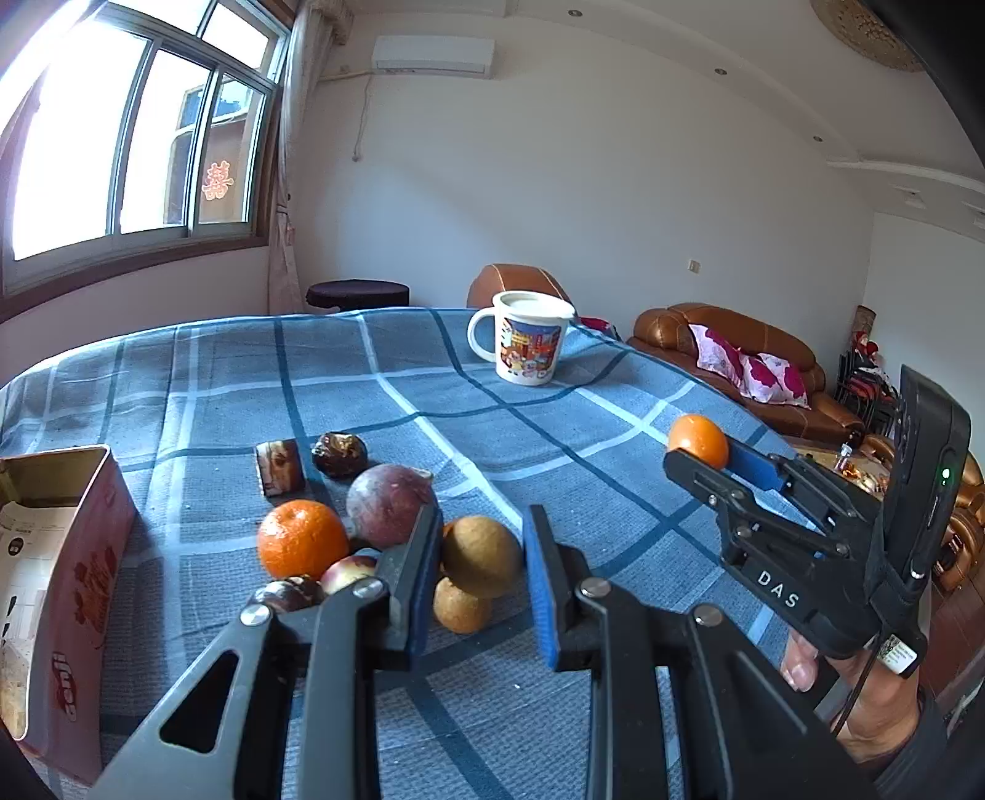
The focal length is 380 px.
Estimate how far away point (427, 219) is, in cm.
217.5
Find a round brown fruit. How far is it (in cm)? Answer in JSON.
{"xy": [481, 557], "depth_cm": 10.4}
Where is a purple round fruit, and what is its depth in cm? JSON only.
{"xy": [388, 505], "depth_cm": 17.3}
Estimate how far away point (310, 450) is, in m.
0.272
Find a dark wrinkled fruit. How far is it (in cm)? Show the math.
Pixel: (339, 454)
Opposite edges: (340, 432), (340, 481)
Apparent span = 481 - 432 = 49 px
Real span ≈ 3.4 cm
Depth = focal length × real span / apparent span = 380 × 3.4 / 49 = 26.4 cm
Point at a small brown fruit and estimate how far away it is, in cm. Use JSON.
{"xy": [462, 607], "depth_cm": 15.0}
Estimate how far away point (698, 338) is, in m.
2.102
